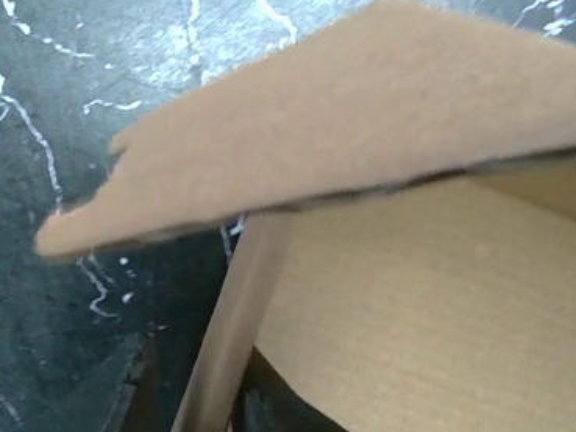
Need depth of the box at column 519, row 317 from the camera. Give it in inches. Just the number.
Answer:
6.8
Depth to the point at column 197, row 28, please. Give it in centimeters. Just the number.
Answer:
16.0
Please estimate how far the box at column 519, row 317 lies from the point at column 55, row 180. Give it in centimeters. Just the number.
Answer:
11.8
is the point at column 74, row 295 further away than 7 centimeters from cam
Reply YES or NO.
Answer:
YES
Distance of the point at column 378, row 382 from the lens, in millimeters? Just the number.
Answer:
168
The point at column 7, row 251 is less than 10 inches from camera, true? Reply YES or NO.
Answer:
YES
